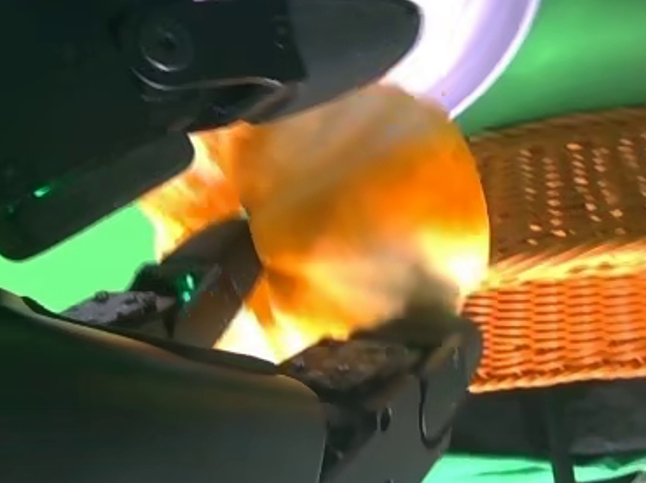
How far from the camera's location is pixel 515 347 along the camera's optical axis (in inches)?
16.17

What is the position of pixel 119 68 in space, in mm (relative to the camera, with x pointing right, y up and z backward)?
(-23, 20, -77)

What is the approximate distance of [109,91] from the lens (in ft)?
0.250

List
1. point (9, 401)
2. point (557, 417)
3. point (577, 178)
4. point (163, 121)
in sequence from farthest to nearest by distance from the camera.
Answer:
1. point (557, 417)
2. point (577, 178)
3. point (163, 121)
4. point (9, 401)

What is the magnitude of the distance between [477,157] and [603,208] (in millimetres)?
62

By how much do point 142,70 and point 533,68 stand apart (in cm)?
22.7

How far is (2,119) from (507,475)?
0.859 m

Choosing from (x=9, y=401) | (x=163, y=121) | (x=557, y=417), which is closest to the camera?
(x=9, y=401)

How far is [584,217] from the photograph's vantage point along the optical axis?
0.254 metres

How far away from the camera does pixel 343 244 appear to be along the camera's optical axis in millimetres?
125

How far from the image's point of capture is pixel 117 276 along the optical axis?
0.405m

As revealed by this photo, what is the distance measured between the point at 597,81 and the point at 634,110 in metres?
0.030

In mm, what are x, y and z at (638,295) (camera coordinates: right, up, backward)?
(193, -33, -409)

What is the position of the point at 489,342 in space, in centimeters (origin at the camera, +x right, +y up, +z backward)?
(10.2, -6.2, -41.2)

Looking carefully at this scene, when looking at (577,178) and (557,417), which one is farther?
(557,417)

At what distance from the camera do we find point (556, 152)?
0.289 m

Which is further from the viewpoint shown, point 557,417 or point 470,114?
point 557,417

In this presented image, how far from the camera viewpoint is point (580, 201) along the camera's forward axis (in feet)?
0.863

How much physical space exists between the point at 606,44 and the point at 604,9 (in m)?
0.020

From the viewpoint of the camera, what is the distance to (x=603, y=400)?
2.699ft

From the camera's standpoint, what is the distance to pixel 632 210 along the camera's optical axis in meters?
0.252
